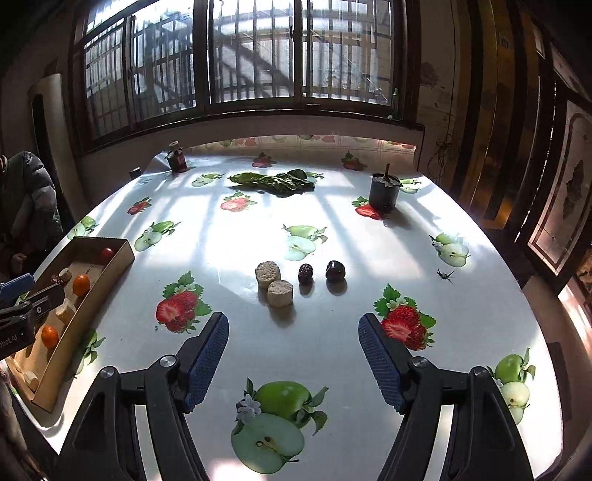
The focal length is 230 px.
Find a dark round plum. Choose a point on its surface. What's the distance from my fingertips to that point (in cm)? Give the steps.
Where the fingertips would meet: pixel (294, 318), depth: about 12.9 cm
Dark round plum: pixel (335, 271), depth: about 26.8 cm
Ahead = object depth - fingertip depth = 26.8 - 12.9 = 13.9 cm
Right of the fingertips: about 5.0 cm
Down from the fingertips: about -1.8 cm
Distance = sqrt(ahead^2 + right^2 + down^2) = sqrt(13.9^2 + 5.0^2 + (-1.8)^2) = 14.9 cm
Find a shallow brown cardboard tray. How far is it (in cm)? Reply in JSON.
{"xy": [122, 259], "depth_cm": 28.0}
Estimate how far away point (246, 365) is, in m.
0.196
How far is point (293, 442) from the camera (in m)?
0.140
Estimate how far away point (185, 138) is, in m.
1.184
